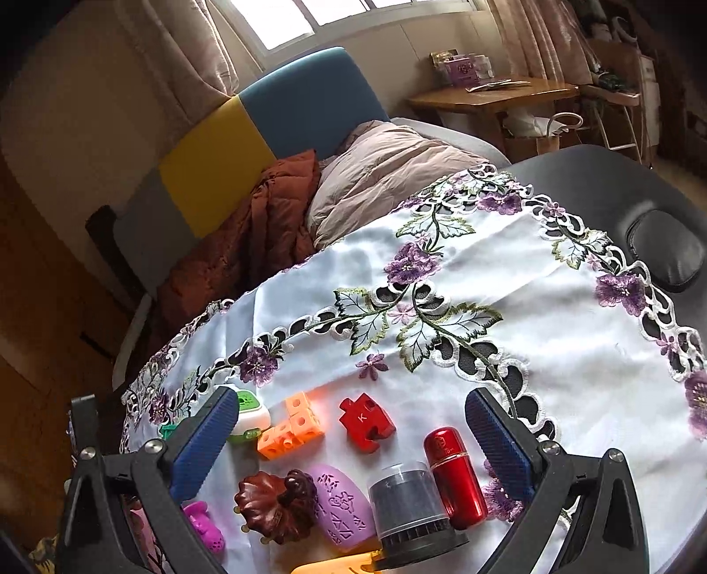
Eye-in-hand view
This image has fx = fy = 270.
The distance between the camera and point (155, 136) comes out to 732 millimetres.
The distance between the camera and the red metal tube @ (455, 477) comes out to 134 millimetres.
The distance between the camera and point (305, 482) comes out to 151 millimetres.
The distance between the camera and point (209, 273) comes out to 643 millimetres.
